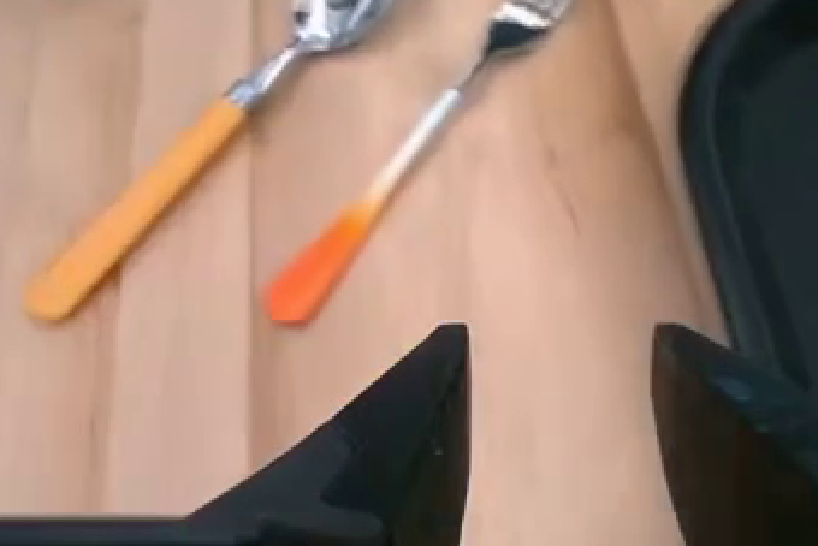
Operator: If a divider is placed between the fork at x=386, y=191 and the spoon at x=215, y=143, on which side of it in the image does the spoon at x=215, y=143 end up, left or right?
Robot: Left.
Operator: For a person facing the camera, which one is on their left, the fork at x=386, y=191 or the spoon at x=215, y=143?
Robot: The fork.
